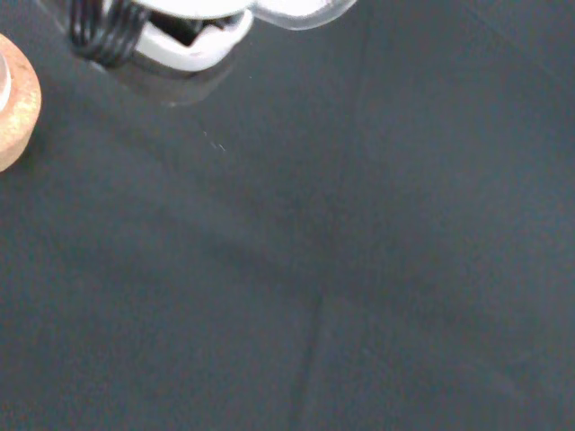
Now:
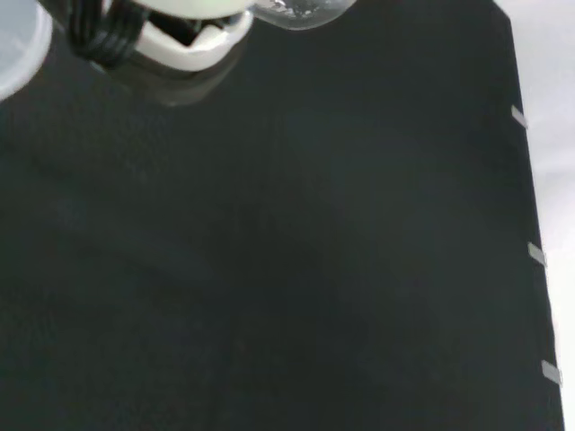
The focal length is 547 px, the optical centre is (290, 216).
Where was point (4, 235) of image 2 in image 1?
[82, 199]
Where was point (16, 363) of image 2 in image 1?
[90, 330]
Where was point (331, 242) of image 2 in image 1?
[424, 229]
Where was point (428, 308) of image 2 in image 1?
[536, 307]
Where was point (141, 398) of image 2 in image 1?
[220, 378]
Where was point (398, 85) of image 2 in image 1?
[491, 69]
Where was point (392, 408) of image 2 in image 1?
[500, 415]
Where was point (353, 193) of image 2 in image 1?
[446, 178]
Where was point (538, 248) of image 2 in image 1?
out of view
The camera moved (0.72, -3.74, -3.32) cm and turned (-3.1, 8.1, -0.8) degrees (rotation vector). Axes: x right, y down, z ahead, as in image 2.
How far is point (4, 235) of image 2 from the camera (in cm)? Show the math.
In image 1: (82, 199)
Lens distortion: small
Corrected for the turn = (82, 199) rotated by (3.1, -8.1, 0.8) degrees = (-13, 163)
Disparity in y = 163 − 235 = -72 px
Pixels from centre = 163 − 216 = -53 px
Depth = (focal length × move down − pixels from centre × move ahead) ÷ disparity = (547 × (-3.74) − (-53) × (-3.32)) ÷ (-72) = (-2045.78 − 175.96) ÷ (-72) = -2221.74 ÷ (-72) = 30.9 cm
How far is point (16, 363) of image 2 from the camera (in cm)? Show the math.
In image 1: (90, 330)
Lens distortion: small
Corrected for the turn = (90, 330) rotated by (3.1, -8.1, 0.8) degrees = (-2, 302)
Disparity in y = 302 − 363 = -61 px
Pixels from centre = 302 − 216 = 86 px
Depth = (focal length × move down − pixels from centre × move ahead) ÷ disparity = (547 × (-3.74) − 86 × (-3.32)) ÷ (-61) = (-2045.78 − (-285.52)) ÷ (-61) = -1760.26 ÷ (-61) = 28.9 cm
